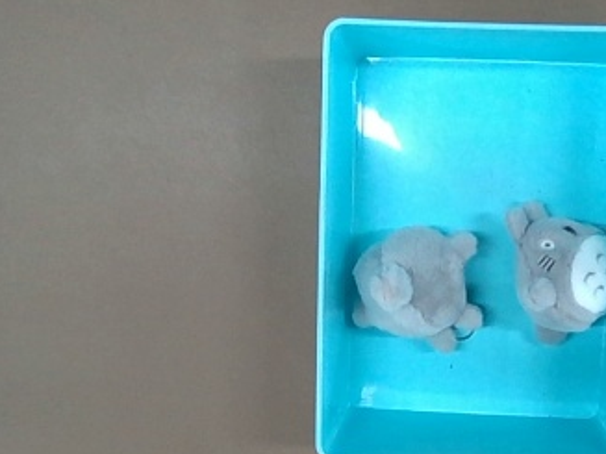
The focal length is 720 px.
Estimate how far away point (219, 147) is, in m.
0.608
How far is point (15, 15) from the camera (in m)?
0.598
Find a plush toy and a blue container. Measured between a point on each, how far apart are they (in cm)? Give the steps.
Plush toy: at (410, 277), depth ~ 55.4 cm
Blue container: at (454, 123), depth ~ 60.0 cm
Difference across the image ~ 13.4 cm
Depth difference = 60.0 - 55.4 = 4.6 cm
Total distance = sqrt(difference across the image**2 + depth difference**2) = sqrt(13.4**2 + 4.6**2) = 14.2 cm
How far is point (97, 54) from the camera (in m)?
0.600
